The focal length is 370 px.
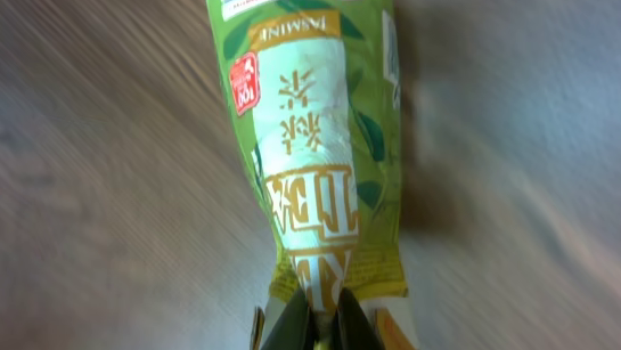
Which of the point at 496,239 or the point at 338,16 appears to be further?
the point at 496,239

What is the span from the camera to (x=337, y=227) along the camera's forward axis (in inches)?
3.37

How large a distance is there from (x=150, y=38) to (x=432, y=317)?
0.565 ft

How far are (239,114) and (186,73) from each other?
0.271ft

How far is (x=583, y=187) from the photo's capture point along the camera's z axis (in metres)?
0.121

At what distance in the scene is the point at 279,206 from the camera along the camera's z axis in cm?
9.0

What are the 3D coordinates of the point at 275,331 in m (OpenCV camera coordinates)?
(-0.007, 0.029, 0.070)

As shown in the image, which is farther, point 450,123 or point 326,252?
point 450,123

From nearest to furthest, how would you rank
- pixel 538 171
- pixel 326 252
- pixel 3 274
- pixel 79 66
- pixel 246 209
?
pixel 326 252
pixel 538 171
pixel 246 209
pixel 79 66
pixel 3 274

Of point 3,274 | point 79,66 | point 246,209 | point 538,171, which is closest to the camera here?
point 538,171

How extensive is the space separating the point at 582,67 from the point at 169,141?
16.7 centimetres

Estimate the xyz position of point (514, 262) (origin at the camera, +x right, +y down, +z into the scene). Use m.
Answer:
(0.075, 0.032, 0.133)

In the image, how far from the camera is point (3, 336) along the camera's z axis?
0.246 metres

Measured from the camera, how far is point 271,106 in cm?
9.2

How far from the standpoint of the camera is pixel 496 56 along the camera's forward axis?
0.124 meters

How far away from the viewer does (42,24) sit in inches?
7.53

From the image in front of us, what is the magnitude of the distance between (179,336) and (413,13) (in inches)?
7.39

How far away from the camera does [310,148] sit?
88 millimetres

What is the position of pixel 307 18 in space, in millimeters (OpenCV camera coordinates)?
(-1, -40, 94)

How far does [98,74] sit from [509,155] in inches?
7.42

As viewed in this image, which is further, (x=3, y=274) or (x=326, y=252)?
(x=3, y=274)

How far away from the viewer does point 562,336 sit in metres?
0.131

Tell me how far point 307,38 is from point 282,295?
2.64 inches
